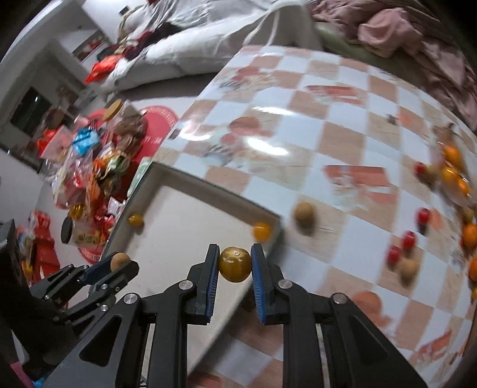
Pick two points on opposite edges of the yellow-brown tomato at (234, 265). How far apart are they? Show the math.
True span ~ 2.4 cm
Edges: (234, 246), (234, 283)
Apparent span = 283 - 246 = 37 px
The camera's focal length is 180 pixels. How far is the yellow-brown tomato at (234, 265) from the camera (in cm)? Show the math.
Depth = focal length * true span / apparent span = 180 * 2.4 / 37 = 11.7 cm
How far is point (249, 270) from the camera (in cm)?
11.6
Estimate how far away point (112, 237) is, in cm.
23.8
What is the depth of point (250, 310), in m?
0.18
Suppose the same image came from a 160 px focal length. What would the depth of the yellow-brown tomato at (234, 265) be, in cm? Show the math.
Depth = focal length * true span / apparent span = 160 * 2.4 / 37 = 10.4 cm
